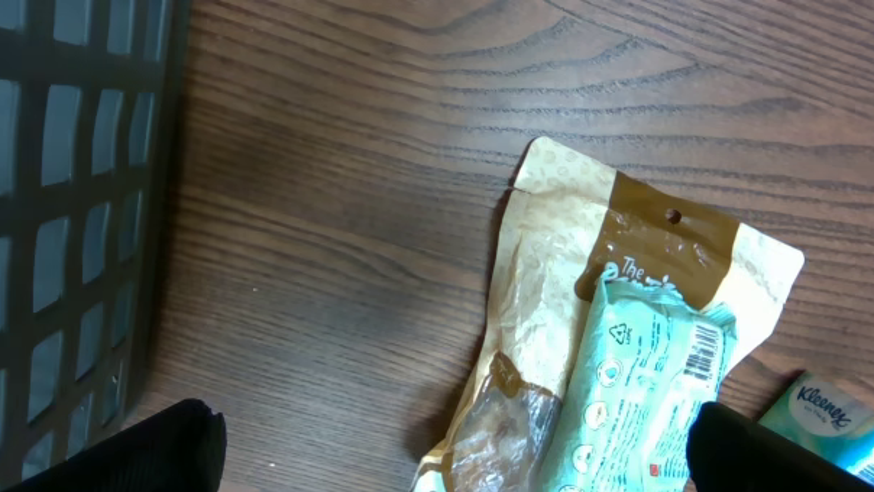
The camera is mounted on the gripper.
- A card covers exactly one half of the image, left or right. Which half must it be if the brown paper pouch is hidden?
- right
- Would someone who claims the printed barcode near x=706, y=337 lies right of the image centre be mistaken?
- no
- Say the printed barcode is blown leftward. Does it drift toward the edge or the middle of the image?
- the middle
